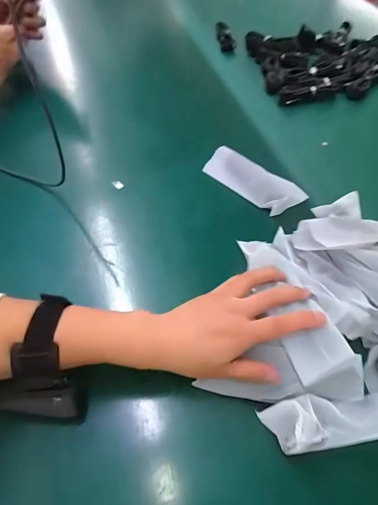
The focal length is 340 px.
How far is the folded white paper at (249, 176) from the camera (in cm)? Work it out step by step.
Edge pixels: (215, 151), (297, 205)
Actual size ≈ 14.4 cm
Apparent size = √((297 − 215)² + (205 − 151)²) = 98 px
Distance = focal length × actual size / apparent size = 340 × 14.4 / 98 = 50.0 cm
